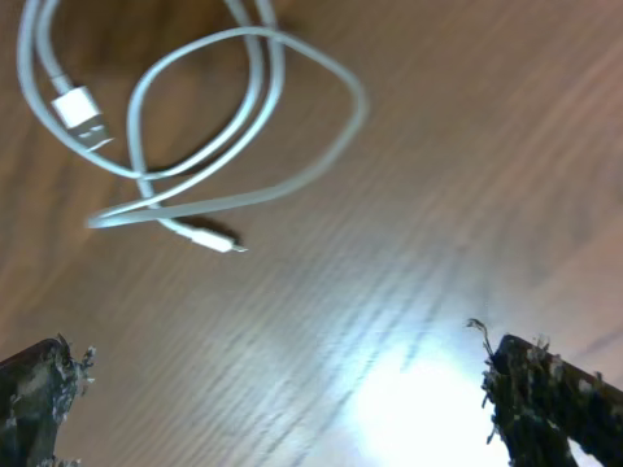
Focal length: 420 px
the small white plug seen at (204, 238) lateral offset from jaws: left 3 centimeters
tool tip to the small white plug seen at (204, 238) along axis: 11 centimeters
